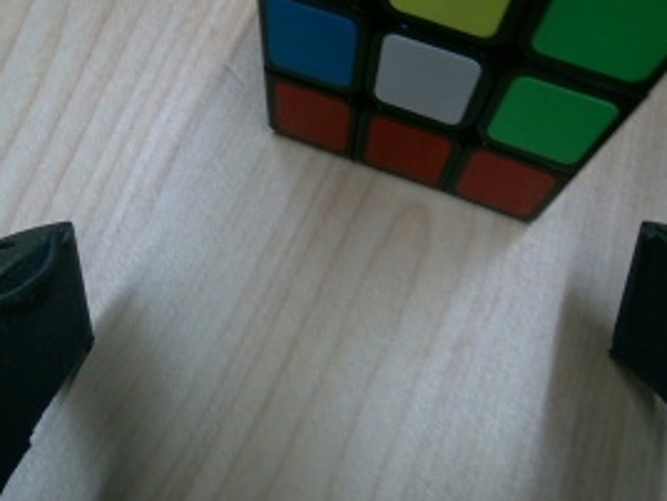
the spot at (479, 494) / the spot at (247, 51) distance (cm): 9.9
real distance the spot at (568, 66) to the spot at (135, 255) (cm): 7.8
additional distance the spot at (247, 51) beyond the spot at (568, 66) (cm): 4.8
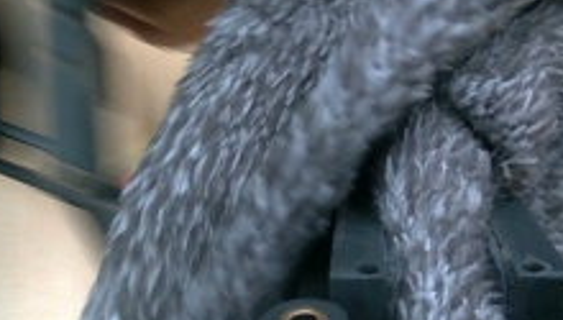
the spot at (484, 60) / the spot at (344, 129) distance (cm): 2.5
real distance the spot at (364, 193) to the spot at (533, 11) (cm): 4.0
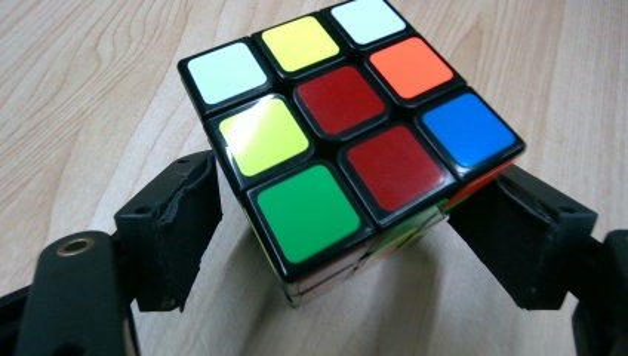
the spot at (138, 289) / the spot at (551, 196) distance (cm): 8.8
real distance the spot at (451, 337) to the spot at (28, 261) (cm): 14.1
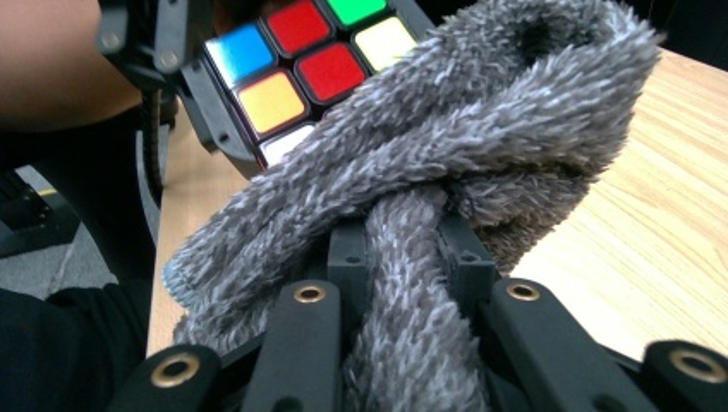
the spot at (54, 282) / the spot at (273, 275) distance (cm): 130.2
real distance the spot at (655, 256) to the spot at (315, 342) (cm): 26.7
